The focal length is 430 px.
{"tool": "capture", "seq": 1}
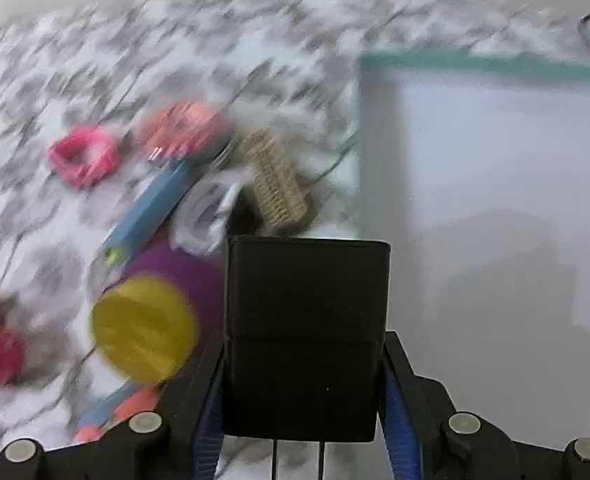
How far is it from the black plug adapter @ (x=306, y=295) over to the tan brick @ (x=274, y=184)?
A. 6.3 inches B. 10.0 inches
A.
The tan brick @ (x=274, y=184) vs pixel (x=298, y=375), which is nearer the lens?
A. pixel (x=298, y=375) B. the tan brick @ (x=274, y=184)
A.
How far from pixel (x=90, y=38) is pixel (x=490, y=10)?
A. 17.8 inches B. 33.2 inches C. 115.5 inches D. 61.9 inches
A.
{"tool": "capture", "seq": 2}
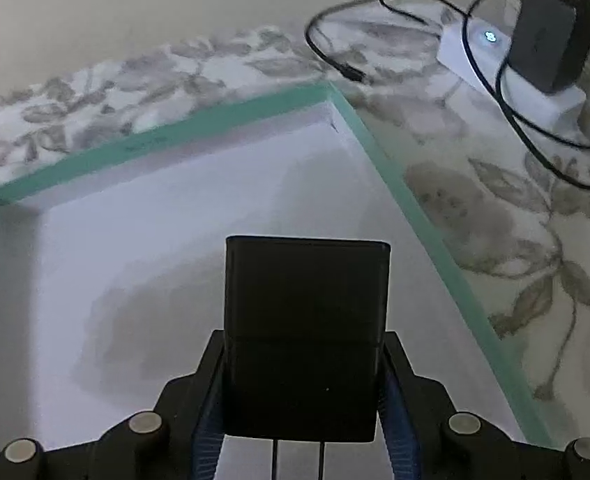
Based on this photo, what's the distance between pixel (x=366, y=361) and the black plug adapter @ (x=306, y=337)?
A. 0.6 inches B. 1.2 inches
A.
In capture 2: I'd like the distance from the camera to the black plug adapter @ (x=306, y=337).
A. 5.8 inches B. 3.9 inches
B.
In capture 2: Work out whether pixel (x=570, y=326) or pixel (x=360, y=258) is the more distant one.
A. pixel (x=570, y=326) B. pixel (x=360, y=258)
A.
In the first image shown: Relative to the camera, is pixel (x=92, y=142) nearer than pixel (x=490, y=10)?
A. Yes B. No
A.
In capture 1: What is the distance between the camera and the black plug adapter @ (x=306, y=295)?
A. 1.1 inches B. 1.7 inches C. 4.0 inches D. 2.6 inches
C.
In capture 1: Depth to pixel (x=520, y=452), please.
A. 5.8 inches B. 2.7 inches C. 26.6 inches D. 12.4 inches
B.
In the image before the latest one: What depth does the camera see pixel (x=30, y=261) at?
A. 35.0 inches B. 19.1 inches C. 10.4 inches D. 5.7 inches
C.
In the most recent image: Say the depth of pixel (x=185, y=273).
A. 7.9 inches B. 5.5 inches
A.
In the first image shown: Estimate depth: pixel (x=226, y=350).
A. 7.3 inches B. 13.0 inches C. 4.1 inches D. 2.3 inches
C.
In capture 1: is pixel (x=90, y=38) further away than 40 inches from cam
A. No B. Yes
A.
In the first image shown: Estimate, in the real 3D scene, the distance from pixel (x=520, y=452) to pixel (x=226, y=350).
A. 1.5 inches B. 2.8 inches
B.
